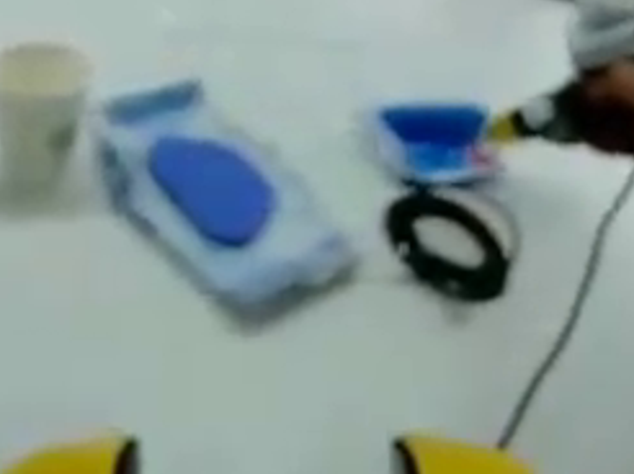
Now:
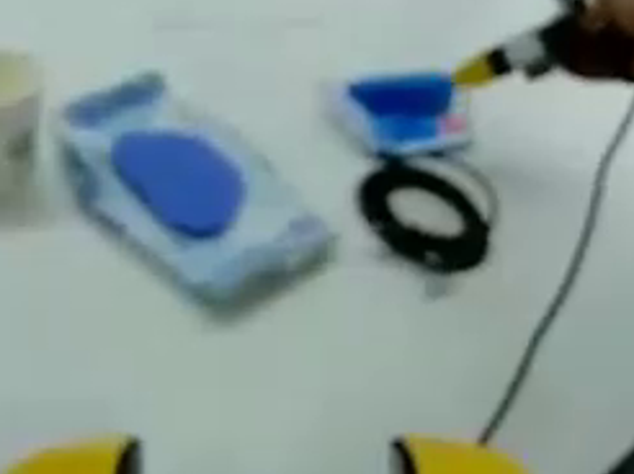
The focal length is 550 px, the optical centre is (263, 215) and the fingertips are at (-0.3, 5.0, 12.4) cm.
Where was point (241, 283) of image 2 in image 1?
[267, 294]
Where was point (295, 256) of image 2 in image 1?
[320, 272]
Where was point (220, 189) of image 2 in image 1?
[251, 200]
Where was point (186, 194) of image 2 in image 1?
[218, 202]
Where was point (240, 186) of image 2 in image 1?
[271, 200]
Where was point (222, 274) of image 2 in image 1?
[250, 283]
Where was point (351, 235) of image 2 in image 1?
[377, 257]
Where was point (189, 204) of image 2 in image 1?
[220, 213]
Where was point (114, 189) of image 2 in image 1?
[149, 190]
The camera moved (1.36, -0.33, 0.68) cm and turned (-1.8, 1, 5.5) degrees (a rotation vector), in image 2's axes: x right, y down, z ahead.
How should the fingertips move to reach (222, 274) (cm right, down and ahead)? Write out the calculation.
In image 1: (250, 283)
Lens distortion: small
Corrected for the turn = (250, 283) rotated by (1.8, -1, -5.5) degrees = (246, 267)
Parallax in x = 246 - 222 = 24 px
Pixels from centre = 246 - 263 = -17 px
Depth = (focal length * move right - pixels from centre * move ahead) / parallax = (550 * 1.36 - (-17) * 0.68) / 24 = (748 - (-11.56)) / 24 = 759.56 / 24 = 31.6 cm
Right of the camera = (x - centre x) * depth / focal length = (222 - 263) * 31.6 / 550 = -2.4 cm
Down from the camera = (y - centre y) * depth / focal length = (274 - 215) * 31.6 / 550 = 3.4 cm
Offset = (right, down, depth) - fingertips = (-2.4, 3.4, 31.6) - (-0.3, 5.0, 12.4) = (-2.1, -1.6, 19.2) cm
If I closed now, would that point be between the fingertips? no
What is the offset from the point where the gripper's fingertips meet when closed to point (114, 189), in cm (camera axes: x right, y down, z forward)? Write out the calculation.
In image 1: (149, 190)
Lens distortion: too large to triangulate
Depth by eye: about 35.4 cm
Right of the camera: about -9.9 cm
Down from the camera: about -1.7 cm
Offset = (right, down, depth) - fingertips = (-9.9, -1.7, 35.4) - (-0.3, 5.0, 12.4) = (-9.6, -6.7, 23.0) cm
If I closed now, would that point be between the fingertips? no
